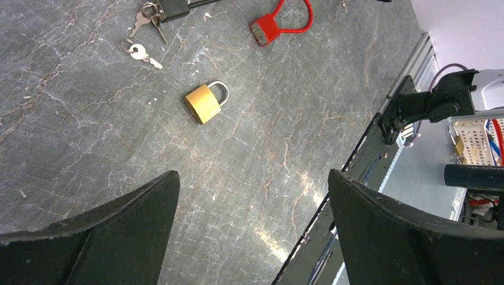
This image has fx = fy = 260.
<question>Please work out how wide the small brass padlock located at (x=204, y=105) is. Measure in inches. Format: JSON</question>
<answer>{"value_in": 1.4}</answer>
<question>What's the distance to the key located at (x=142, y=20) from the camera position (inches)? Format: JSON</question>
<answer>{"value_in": 10.3}</answer>
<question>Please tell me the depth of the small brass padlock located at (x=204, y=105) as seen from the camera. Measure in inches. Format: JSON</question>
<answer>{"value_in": 11.4}</answer>
